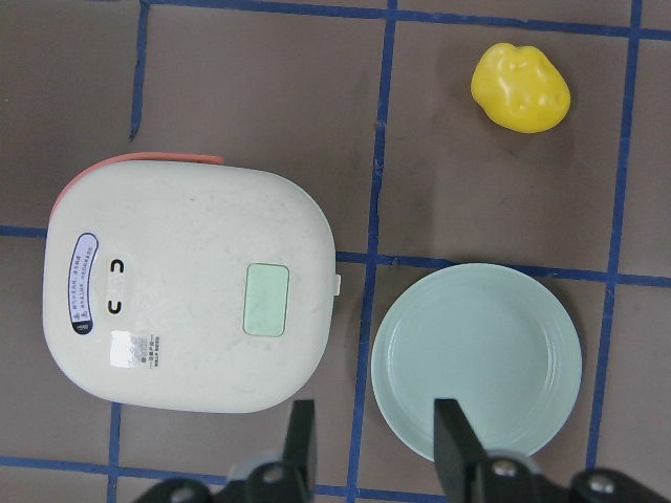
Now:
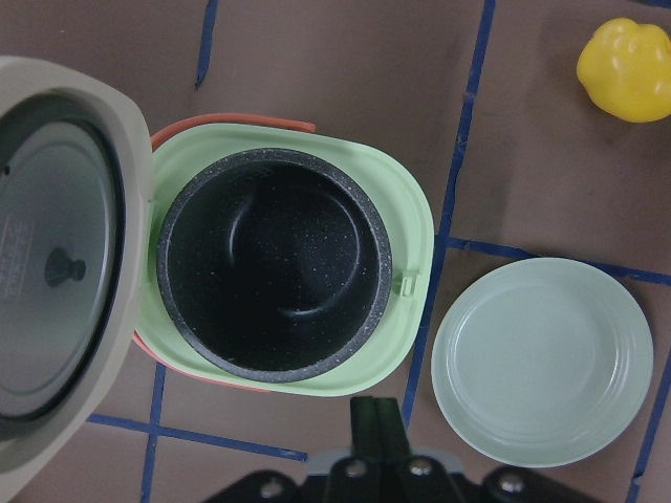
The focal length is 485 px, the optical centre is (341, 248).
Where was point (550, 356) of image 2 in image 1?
[486, 359]
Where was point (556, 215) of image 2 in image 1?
[473, 224]
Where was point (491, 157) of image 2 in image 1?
[407, 177]
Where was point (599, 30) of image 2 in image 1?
[484, 55]
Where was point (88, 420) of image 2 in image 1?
[47, 468]
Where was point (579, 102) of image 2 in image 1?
[480, 120]
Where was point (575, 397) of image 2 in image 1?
[515, 397]
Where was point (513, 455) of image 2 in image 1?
hidden
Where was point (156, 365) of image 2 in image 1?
[111, 403]
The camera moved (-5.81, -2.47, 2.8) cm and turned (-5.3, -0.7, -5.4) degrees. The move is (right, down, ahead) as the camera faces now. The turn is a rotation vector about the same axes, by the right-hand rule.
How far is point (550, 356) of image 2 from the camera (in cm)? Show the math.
Same point in image 1: (486, 359)
Lens distortion: small
Without the rotation = (486, 359) rotated by (5.3, 0.7, 5.4) degrees = (481, 326)
Shift in x = 481 - 550 = -69 px
Pixels from centre = 481 - 341 = 140 px
Depth = (focal length * move right - pixels from centre * move ahead) / shift = (485 * (-5.81) - 140 * 2.8) / (-69) = (-2817.85 - 392) / (-69) = -3209.85 / (-69) = 46.5 cm
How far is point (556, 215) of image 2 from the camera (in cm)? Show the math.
Same point in image 1: (473, 224)
Lens distortion: small
Without the rotation = (473, 224) rotated by (5.3, 0.7, 5.4) degrees = (484, 192)
Shift in x = 484 - 556 = -72 px
Pixels from centre = 484 - 341 = 143 px
Depth = (focal length * move right - pixels from centre * move ahead) / shift = (485 * (-5.81) - 143 * 2.8) / (-72) = (-2817.85 - 400.4) / (-72) = -3218.25 / (-72) = 44.7 cm
